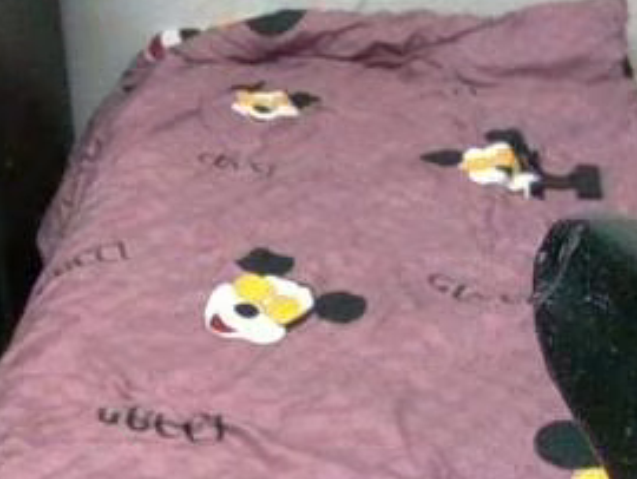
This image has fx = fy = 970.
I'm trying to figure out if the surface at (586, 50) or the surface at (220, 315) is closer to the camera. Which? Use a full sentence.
Checking the surface at (586, 50) against the surface at (220, 315), the one with less depth is the surface at (220, 315).
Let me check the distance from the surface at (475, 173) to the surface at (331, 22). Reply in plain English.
Straight-line distance, the surface at (475, 173) to the surface at (331, 22): 0.41 metres.
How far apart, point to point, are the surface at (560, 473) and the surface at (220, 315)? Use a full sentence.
The segment joining the surface at (560, 473) and the surface at (220, 315) has a length of 0.30 metres.
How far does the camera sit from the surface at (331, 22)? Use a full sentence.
The camera sees the surface at (331, 22) at a depth of 1.36 metres.
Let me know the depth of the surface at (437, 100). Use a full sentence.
Seen from the camera, the surface at (437, 100) lies at a depth of 1.24 metres.
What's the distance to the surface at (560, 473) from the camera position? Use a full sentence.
From where the picture was taken, the surface at (560, 473) is about 0.69 metres away.
